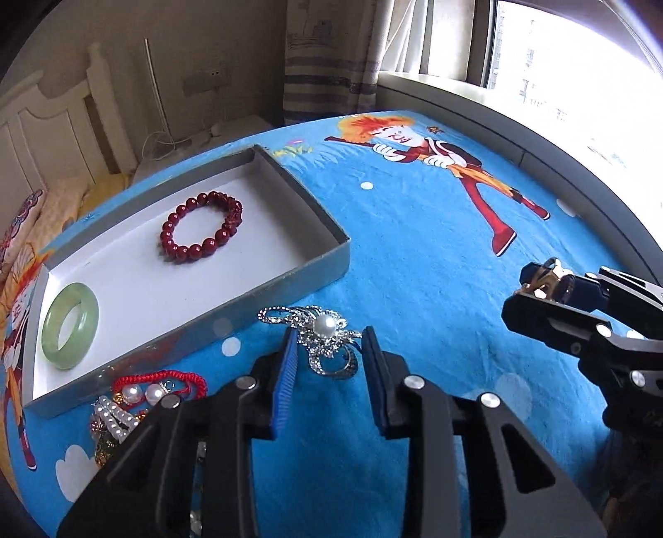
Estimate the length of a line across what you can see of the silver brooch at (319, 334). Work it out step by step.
Real size ≈ 4.8 cm
Edge pixels: (289, 307), (357, 370)
Size in pixels = √((357 - 289)² + (370 - 307)²) = 93 px
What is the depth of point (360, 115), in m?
0.39
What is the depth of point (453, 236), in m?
0.19
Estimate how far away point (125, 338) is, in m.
0.13
